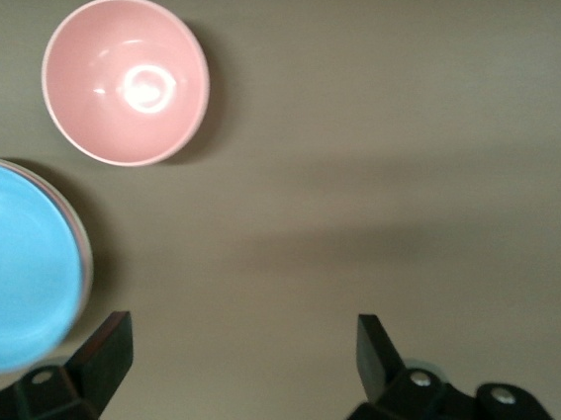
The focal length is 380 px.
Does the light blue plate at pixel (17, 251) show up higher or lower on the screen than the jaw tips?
higher
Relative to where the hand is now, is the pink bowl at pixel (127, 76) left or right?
left
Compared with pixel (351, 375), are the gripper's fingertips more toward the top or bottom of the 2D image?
top
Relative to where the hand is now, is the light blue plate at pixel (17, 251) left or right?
left
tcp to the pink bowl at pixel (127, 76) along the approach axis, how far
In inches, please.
8.3
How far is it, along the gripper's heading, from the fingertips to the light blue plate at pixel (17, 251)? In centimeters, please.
21.4
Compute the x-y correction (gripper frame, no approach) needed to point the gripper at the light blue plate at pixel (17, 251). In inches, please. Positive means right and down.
(-9.6, 1.3)
